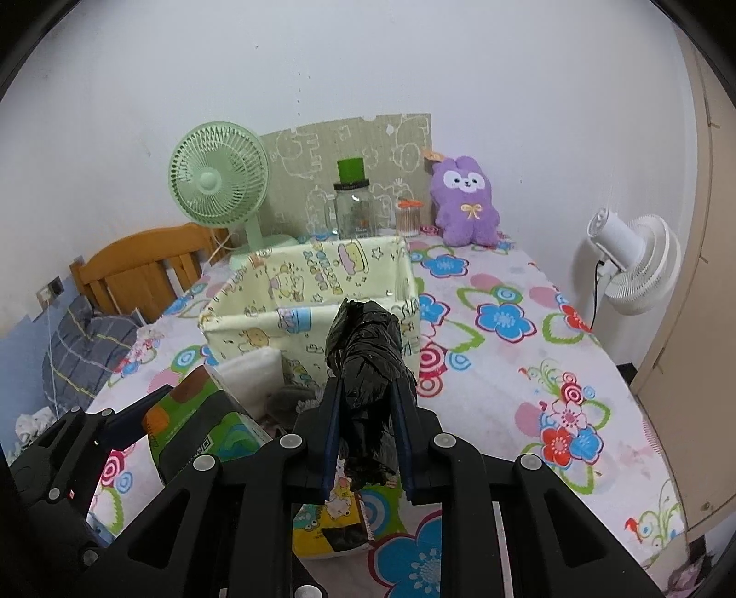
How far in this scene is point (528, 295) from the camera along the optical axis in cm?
37.1

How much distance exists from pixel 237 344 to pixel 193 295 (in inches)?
14.58

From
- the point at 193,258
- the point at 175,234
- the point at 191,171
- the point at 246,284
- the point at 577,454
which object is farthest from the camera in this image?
the point at 193,258

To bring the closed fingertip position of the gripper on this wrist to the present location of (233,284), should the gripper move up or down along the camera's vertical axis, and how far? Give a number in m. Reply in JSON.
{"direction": "up", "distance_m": 0.070}

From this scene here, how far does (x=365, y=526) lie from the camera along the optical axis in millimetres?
142

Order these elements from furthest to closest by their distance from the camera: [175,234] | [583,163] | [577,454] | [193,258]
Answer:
[193,258]
[175,234]
[583,163]
[577,454]

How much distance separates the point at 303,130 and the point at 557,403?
2.310 feet

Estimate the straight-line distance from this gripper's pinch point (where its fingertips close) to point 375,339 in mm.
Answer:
26

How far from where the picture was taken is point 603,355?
0.817 ft

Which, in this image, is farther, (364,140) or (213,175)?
(364,140)

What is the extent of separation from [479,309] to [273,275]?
0.277 m

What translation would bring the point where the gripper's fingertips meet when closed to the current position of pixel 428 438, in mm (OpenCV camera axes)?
(18, 2, -48)

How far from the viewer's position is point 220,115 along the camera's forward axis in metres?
0.519

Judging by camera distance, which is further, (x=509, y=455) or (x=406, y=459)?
(x=509, y=455)

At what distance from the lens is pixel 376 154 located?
586 millimetres

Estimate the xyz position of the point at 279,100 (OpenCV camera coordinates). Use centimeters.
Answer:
(-20.6, -50.9, 50.9)

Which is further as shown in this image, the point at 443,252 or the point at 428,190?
the point at 428,190

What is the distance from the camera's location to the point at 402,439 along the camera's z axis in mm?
82

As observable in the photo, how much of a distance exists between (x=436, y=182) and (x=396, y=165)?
11.5 centimetres

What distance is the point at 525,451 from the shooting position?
7.35 inches

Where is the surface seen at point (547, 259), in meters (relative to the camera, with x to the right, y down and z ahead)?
(0.525, -0.160, 0.687)

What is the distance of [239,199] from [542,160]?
70.8 centimetres

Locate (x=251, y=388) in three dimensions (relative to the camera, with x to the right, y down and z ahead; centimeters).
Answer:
(-9.5, 6.1, 21.7)

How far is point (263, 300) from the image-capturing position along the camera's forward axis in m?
0.352

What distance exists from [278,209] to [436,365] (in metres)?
0.588

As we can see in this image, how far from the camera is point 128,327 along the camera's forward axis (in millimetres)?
747

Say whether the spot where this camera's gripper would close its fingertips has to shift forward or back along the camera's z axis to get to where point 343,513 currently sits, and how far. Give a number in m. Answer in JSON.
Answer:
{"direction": "forward", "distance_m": 0.022}
